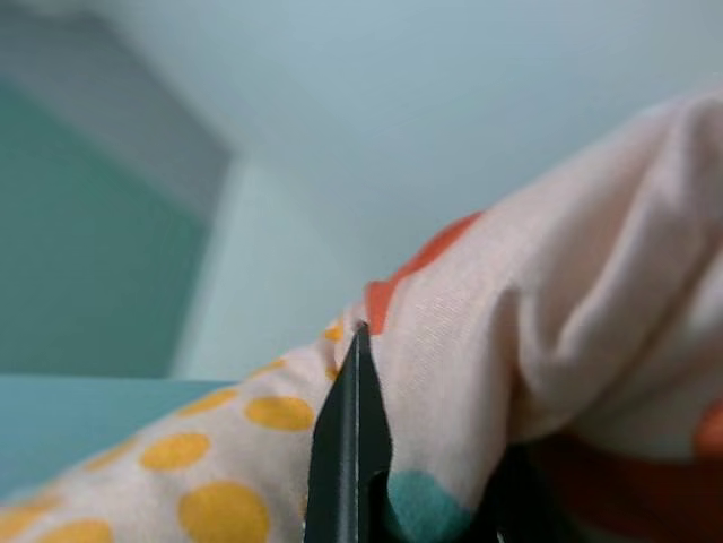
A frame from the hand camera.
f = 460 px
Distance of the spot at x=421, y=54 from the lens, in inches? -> 32.2 inches.
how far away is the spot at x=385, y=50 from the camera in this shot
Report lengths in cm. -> 82.8 centimeters.
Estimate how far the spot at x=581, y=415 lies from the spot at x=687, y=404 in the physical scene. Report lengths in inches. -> 0.5 inches.
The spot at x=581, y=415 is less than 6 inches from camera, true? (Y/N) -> Y.
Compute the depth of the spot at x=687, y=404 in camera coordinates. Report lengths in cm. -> 6.4 centimeters.
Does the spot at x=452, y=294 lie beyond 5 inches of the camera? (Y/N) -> N.
